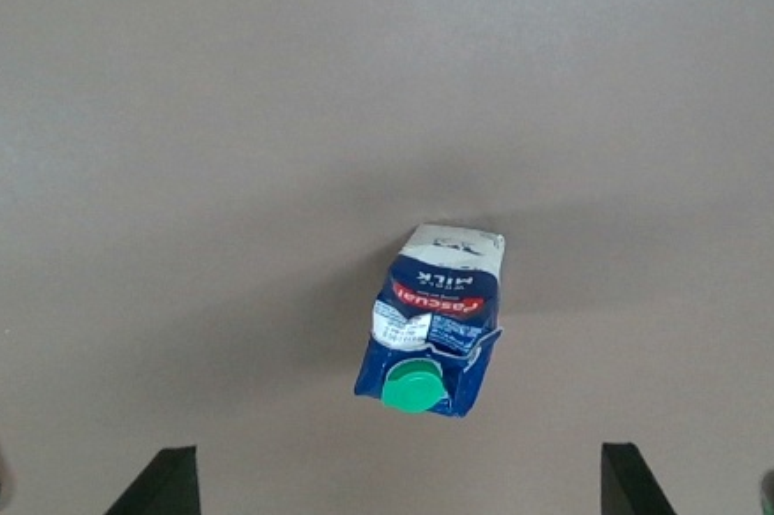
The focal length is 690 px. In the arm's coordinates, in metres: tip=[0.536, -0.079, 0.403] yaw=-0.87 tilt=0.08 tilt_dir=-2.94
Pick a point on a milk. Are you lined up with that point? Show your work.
Milk: pixel (438, 320)
Where the gripper would land: (444, 190)
Gap right in the picture ≈ 0.001 m
Gap up in the picture ≈ -0.040 m
Picture right, in the arm's axes = (cos(yaw), sin(yaw)) = (cos(-0.87), sin(-0.87)) = (0.645, -0.764)
Picture up, in the arm's axes = (-sin(yaw), cos(yaw)) = (0.764, 0.645)
Move = gap right * picture right + gap up * picture up = 0.001 * (0.645, -0.764) + (-0.040) * (0.764, 0.645) = (-0.030, -0.027) m
Target = tip + move = (0.536, -0.079) + (-0.030, -0.027) = (0.506, -0.106) m
Distance to move = sqrt((-0.030)^2 + (-0.027)^2) = 0.040 m
Lined up (within 0.02 m)? 0.040 >= 0.02, so no
